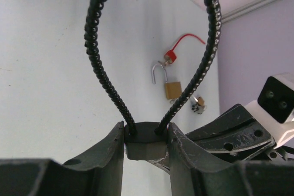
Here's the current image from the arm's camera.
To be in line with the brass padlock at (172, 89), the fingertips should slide 3 in to the right.
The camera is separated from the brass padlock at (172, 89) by 22 in.
